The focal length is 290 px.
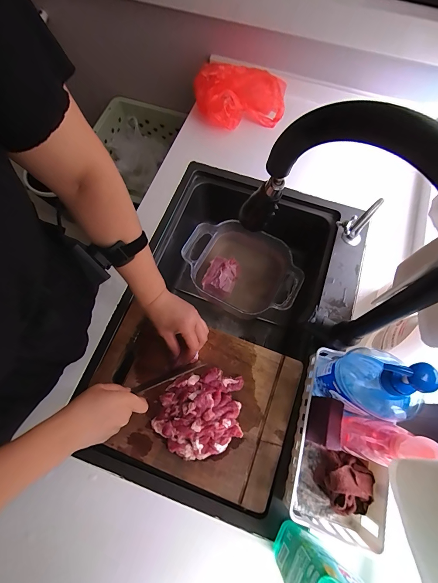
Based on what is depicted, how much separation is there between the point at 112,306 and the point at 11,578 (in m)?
0.452

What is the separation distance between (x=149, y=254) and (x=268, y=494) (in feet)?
1.448

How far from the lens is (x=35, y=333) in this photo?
37.8 cm

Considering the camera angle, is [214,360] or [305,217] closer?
[214,360]

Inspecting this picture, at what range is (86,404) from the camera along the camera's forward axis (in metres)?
0.403

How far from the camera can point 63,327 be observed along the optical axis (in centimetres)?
42.6

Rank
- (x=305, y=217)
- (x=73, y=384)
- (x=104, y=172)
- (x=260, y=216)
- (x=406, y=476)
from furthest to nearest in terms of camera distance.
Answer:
1. (x=305, y=217)
2. (x=73, y=384)
3. (x=260, y=216)
4. (x=104, y=172)
5. (x=406, y=476)

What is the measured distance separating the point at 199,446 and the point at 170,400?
89mm

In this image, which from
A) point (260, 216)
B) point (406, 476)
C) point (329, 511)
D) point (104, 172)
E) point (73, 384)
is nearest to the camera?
point (406, 476)

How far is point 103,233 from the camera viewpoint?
0.399 metres

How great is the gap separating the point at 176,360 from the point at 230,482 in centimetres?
22.1

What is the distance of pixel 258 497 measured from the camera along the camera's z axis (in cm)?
47.2

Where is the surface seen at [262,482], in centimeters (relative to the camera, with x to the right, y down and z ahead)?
(7.3, 32.1, 48.4)

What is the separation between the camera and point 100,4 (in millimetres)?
868

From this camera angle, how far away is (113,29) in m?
0.903

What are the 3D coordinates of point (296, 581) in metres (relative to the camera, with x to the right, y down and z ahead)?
(0.092, 0.345, 0.341)

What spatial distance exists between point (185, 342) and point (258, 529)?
32.2 cm

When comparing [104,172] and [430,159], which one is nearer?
[430,159]

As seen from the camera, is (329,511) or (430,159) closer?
(430,159)

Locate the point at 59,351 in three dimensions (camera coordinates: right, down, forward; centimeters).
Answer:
(-24.1, 9.1, 43.3)

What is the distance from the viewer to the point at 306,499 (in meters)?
0.452

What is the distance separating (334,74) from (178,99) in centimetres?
52.0

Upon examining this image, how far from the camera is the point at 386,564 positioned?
0.376 meters
